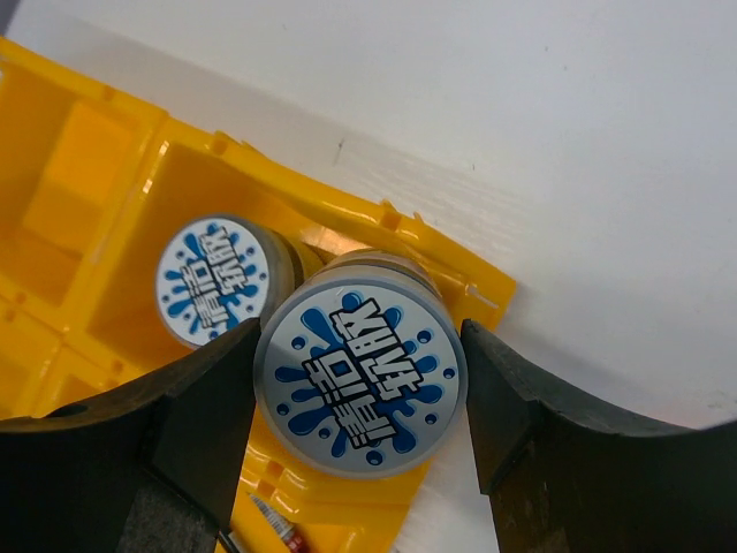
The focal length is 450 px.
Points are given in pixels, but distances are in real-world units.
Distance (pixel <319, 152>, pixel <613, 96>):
16.5 centimetres
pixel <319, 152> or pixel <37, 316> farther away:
pixel <319, 152>
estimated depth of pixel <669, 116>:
22.9 centimetres
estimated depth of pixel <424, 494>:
24.1 centimetres
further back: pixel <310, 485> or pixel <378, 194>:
pixel <378, 194>
